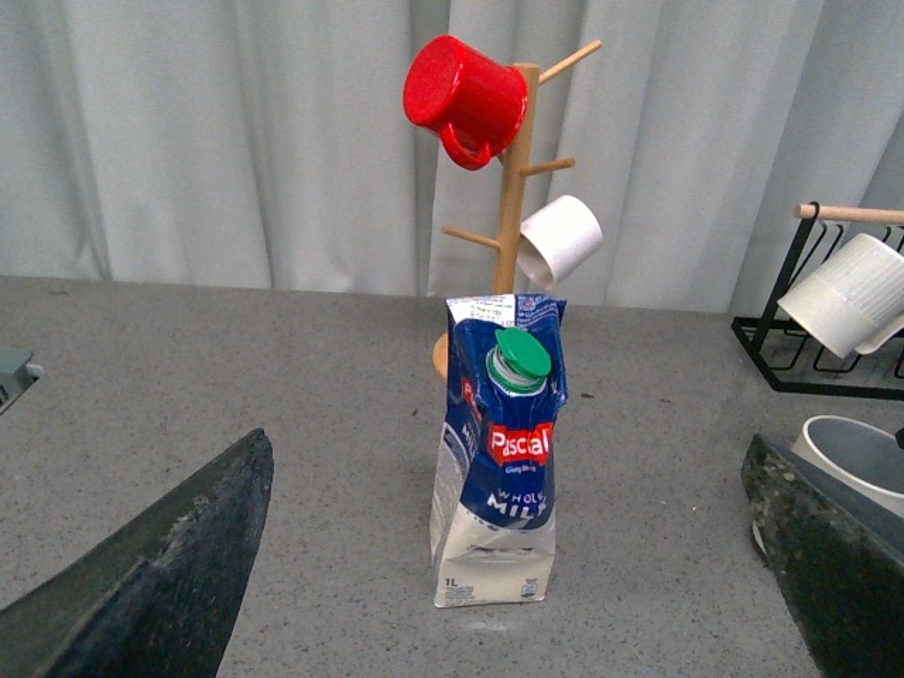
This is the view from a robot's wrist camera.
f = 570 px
Operator: Scanning this photo from top to bottom, which do you reach first, the milk or the red mug?
A: the milk
B: the red mug
Robot: B: the red mug
Operator: After turning the picture upside down, would the milk end up nearer the top edge than the red mug?
A: no
B: yes
Robot: B: yes
